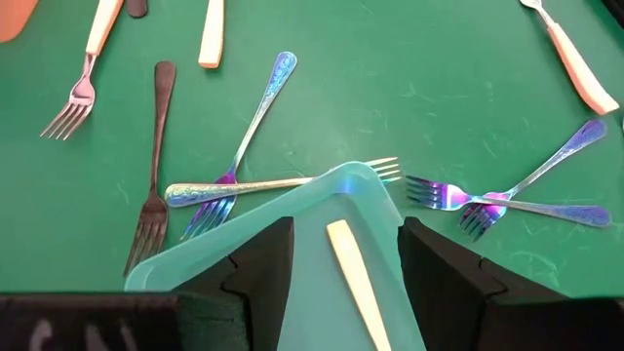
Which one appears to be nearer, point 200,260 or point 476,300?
point 476,300

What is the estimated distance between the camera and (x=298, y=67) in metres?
0.322

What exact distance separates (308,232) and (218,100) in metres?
0.154

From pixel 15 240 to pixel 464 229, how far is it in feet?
1.269

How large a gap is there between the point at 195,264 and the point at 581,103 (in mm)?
405

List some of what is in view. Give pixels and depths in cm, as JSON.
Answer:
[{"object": "dark grey fork", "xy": [157, 157], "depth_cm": 28.9}, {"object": "teal tray", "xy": [314, 255], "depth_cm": 27.0}, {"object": "cream handle", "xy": [353, 268], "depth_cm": 26.3}]

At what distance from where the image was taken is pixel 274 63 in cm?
32.2

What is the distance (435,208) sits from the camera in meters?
0.286

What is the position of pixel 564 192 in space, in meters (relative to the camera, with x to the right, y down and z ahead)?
(0.235, 0.014, 0.296)

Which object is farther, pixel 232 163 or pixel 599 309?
pixel 232 163

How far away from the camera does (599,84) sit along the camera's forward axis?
1.053 feet

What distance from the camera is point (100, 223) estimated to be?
0.271 meters

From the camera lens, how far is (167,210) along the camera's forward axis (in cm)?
27.6

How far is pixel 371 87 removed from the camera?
1.049 ft

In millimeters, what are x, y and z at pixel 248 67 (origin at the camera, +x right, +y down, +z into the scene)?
(-67, -111, 320)

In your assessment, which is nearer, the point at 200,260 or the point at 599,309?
the point at 599,309

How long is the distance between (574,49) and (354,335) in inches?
14.39

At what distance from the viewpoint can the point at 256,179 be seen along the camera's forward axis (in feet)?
0.944
